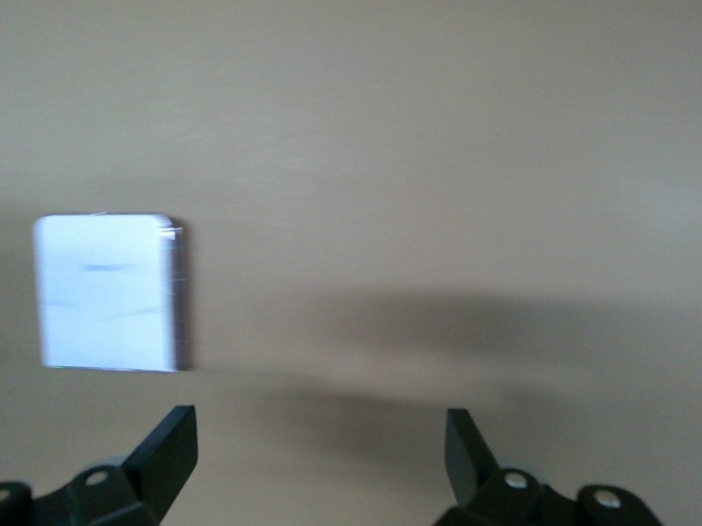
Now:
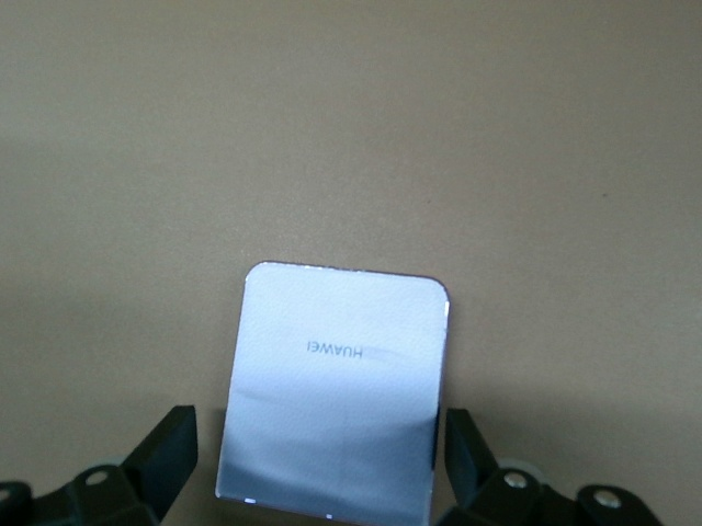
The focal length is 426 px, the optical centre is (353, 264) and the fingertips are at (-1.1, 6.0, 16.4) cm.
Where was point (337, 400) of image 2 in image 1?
[103, 299]
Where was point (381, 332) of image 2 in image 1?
[123, 253]
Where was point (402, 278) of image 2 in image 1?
[133, 216]
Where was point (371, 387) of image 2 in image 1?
[122, 289]
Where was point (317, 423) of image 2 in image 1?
[94, 315]
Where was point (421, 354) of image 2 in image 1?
[150, 264]
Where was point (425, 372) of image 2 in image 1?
[153, 275]
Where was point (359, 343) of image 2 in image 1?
[110, 262]
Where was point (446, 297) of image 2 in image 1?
[172, 224]
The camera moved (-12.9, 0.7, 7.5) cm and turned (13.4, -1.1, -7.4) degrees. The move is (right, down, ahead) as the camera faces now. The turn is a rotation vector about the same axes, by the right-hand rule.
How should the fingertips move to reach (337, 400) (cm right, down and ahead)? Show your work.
Same point in image 1: (103, 299)
Lens distortion: small
Corrected for the turn = (103, 299) rotated by (-13.4, 1.1, 7.4) degrees = (95, 368)
Disparity in x = 95 - 337 = -242 px
Pixels from centre = 95 - 353 = -258 px
Depth = (focal length × move right - pixels from centre × move ahead) / disparity = (426 × (-12.9) - (-258) × 7.5) / (-242) = (-5495.4 - (-1935)) / (-242) = -3560.4 / (-242) = 14.7 cm
Right of the camera = (x - centre x) × depth / focal length = (337 - 353) × 14.7 / 426 = -0.6 cm
Down from the camera = (y - centre y) × depth / focal length = (400 - 264) × 14.7 / 426 = 4.7 cm
From the fingertips = (right, down, depth) - fingertips = (-0.6, 4.7, 14.7) - (-1.1, 6.0, 16.4) = (0.5, -1.3, -1.7) cm
Between the fingers? maybe
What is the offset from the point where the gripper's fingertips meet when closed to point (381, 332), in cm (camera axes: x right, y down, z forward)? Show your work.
Same point in image 1: (123, 253)
Lens distortion: small
Corrected for the turn = (123, 253) rotated by (-13.4, 1.1, 7.4) degrees = (127, 324)
Disparity in x = 127 - 381 = -254 px
Pixels from centre = 127 - 353 = -226 px
Depth = (focal length × move right - pixels from centre × move ahead) / disparity = (426 × (-12.9) - (-226) × 7.5) / (-254) = (-5495.4 - (-1695)) / (-254) = -3800.4 / (-254) = 15.0 cm
Right of the camera = (x - centre x) × depth / focal length = (381 - 353) × 15.0 / 426 = 1.0 cm
Down from the camera = (y - centre y) × depth / focal length = (332 - 264) × 15.0 / 426 = 2.4 cm
From the fingertips = (right, down, depth) - fingertips = (1.0, 2.4, 15.0) - (-1.1, 6.0, 16.4) = (2.1, -3.6, -1.4) cm
Between the fingers? no
